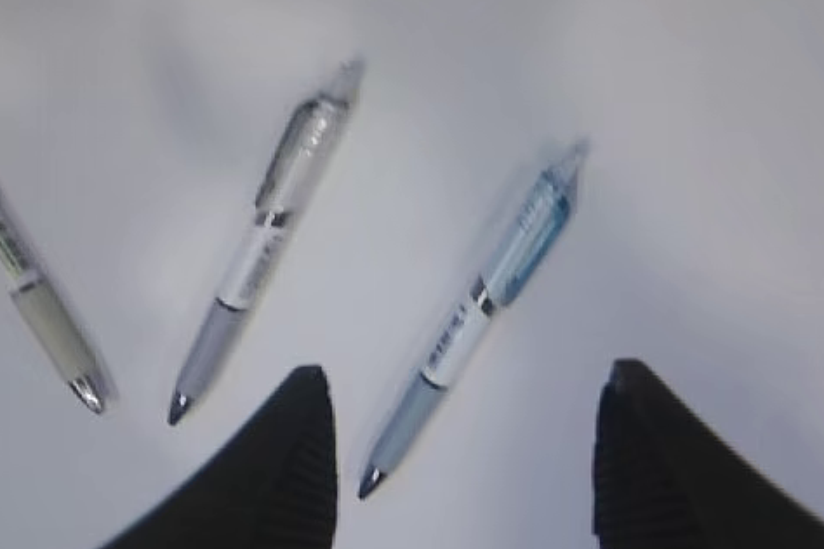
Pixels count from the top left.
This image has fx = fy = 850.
**Is the blue pen located at (484, 303) still farther away than 10 inches along the line the tool tip is pointing?
A: Yes
B: No**
B

**Sideways move to line up with the blue pen located at (484, 303), please. Answer in inches.**
0.4 inches to the right

